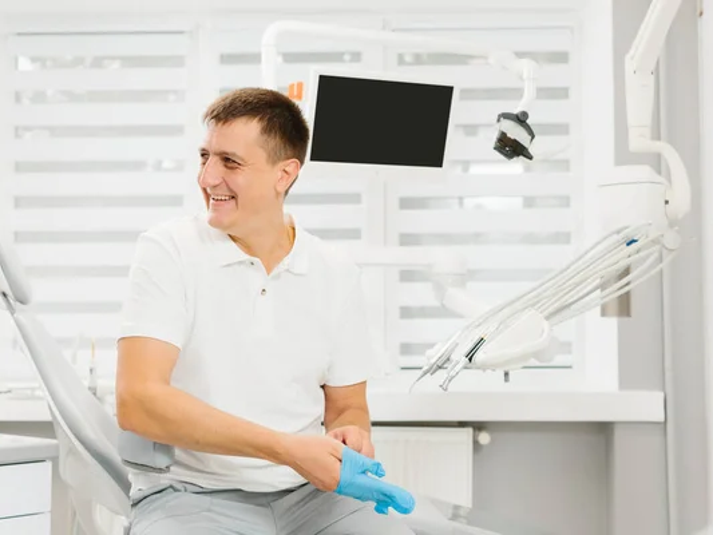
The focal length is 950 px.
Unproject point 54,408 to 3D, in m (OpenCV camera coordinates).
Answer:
(-0.60, 0.28, 1.88)

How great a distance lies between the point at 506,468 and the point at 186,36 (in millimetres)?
1841

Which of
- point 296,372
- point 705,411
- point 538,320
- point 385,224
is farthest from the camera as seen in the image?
point 385,224

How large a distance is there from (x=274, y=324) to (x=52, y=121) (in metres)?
1.84

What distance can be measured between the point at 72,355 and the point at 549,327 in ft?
5.36

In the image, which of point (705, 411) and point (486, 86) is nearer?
point (705, 411)

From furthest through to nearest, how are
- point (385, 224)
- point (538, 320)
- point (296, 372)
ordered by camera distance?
point (385, 224) > point (538, 320) > point (296, 372)

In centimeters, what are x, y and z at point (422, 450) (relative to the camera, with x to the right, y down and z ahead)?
(20, 55, 288)

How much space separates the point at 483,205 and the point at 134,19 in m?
1.39

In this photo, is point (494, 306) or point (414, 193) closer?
point (494, 306)

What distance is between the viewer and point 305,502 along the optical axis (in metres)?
1.82

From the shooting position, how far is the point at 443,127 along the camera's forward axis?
8.82 feet

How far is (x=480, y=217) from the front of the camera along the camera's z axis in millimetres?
3257

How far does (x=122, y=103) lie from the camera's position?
335 centimetres

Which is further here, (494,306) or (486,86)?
(486,86)

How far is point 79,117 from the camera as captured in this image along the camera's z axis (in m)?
3.34

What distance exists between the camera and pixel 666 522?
109 inches

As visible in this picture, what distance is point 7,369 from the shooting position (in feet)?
10.9

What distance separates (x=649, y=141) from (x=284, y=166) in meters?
1.00

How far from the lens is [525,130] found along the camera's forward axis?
245 cm

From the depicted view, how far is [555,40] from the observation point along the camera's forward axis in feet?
10.8

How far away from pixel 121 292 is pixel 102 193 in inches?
13.9

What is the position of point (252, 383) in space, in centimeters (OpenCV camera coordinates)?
(-20, 22, 182)
